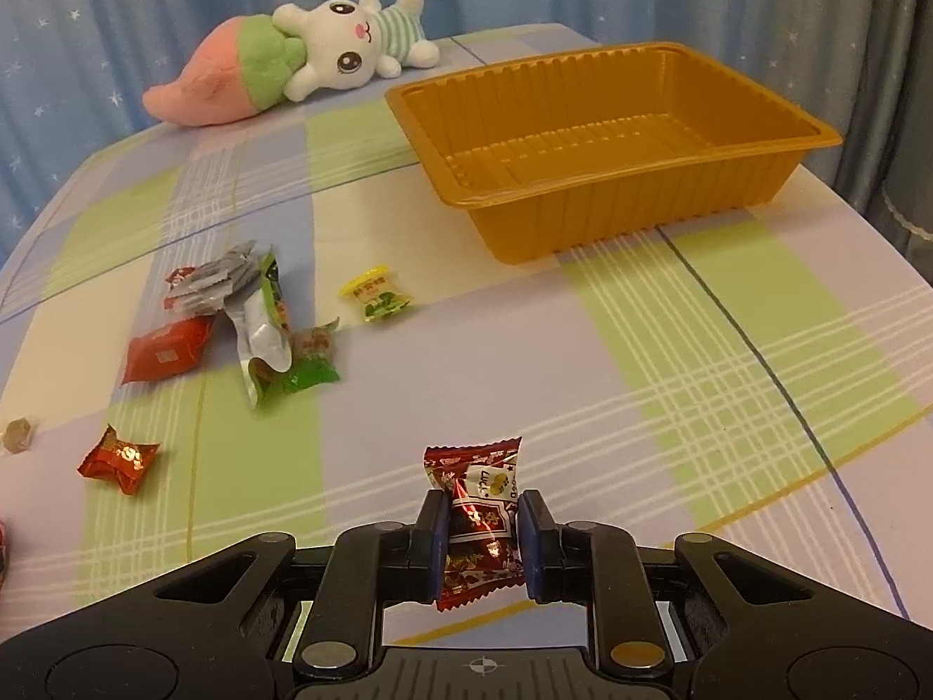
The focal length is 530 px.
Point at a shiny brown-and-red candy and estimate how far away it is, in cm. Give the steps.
Location: (477, 475)
Endpoints: (471, 447), (484, 594)
Size in pixels = √((484 - 471)² + (594 - 447)²) = 148 px
Real size ≈ 4.1 cm
Distance from the camera = focal length × real size / size in pixels = 530 × 4.1 / 148 = 14.7 cm
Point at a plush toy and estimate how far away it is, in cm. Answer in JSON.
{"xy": [352, 40], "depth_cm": 50.7}
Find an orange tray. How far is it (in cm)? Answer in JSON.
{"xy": [572, 148], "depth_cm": 39.5}
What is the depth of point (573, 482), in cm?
21.6
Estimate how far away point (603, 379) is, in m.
0.248
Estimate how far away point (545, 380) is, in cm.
25.2
